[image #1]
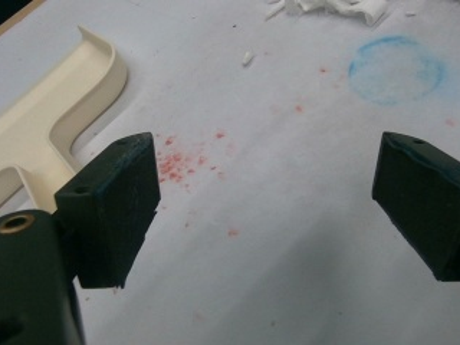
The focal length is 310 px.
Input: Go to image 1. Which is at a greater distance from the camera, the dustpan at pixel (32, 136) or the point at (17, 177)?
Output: dustpan at pixel (32, 136)
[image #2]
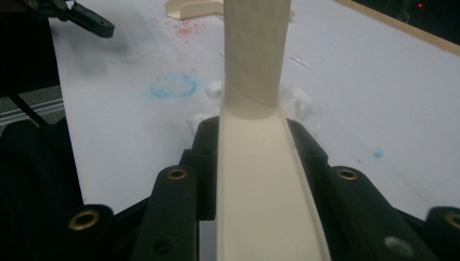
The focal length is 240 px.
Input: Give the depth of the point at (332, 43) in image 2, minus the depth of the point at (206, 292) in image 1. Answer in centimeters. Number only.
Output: 21.4
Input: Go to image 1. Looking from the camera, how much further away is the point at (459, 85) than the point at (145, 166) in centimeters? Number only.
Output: 3.9
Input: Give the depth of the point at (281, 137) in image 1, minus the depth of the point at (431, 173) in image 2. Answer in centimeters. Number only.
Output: -3.8
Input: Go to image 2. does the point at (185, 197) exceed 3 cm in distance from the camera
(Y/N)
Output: Y
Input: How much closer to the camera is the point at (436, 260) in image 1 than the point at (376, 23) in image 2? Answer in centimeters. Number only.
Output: 33.3
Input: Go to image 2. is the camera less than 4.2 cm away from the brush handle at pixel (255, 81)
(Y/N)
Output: N
